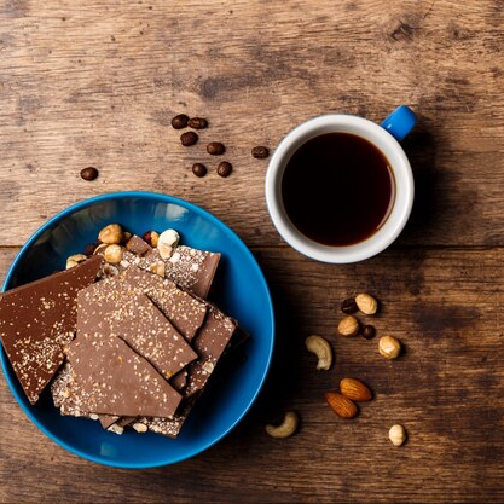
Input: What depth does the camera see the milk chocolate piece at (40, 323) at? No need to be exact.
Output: ~67 centimeters.
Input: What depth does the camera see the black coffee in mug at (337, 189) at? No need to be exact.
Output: ~68 centimeters.
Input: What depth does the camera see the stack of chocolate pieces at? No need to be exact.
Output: ~66 centimeters.
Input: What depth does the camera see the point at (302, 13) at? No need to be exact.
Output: ~70 centimeters.
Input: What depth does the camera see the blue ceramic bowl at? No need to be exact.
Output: ~69 centimeters.
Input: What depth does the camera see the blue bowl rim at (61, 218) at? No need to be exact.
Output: ~67 centimeters.
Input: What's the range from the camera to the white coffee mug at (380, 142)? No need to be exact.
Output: ~66 centimeters.
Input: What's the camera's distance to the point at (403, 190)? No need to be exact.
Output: ~66 centimeters.
